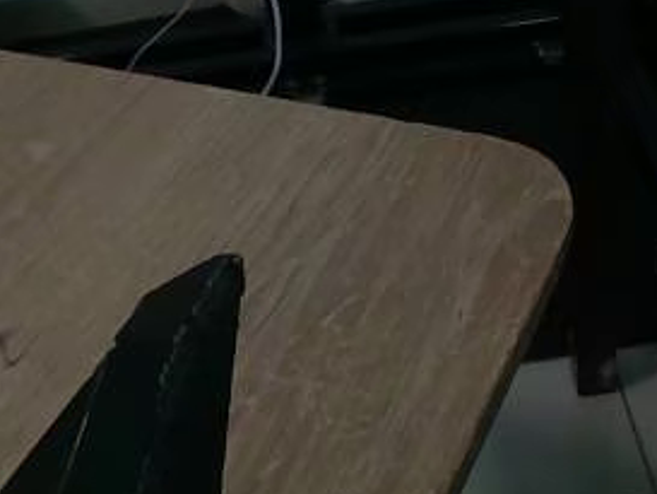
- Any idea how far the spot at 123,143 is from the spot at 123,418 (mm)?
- Going straight from the spot at 123,143 to the spot at 123,418 covers 222 millimeters.
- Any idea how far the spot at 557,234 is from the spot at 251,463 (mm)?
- Going straight from the spot at 557,234 to the spot at 251,463 covers 87 millimeters.
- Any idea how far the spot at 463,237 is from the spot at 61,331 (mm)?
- Going straight from the spot at 463,237 to the spot at 61,331 covers 98 millimeters.
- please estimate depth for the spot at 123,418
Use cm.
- The spot at 123,418 appears at a camera distance of 8.3 centimeters.
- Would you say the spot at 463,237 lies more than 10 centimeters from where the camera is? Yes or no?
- yes
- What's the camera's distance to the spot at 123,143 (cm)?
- In camera coordinates, the spot at 123,143 has a depth of 29.7 centimeters.
